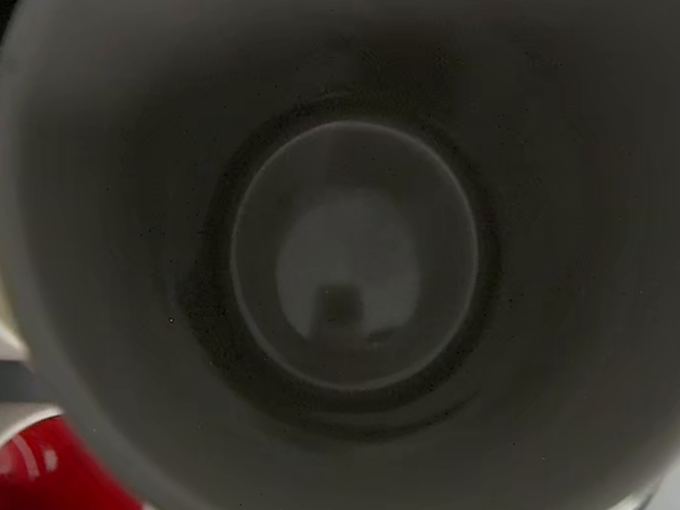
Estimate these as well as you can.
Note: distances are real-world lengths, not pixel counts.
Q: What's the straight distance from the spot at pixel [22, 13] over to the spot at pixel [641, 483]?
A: approximately 2.5 inches
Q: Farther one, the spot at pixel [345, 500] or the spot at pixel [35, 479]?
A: the spot at pixel [35, 479]
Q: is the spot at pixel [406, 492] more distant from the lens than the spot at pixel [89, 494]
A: no
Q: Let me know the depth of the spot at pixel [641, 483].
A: approximately 2.2 inches
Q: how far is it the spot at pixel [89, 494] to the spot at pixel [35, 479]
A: approximately 1.3 inches
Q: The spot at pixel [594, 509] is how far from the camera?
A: approximately 2.2 inches
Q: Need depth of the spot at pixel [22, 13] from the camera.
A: approximately 2.2 inches
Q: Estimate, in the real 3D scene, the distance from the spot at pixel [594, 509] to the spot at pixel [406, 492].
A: approximately 1.0 inches
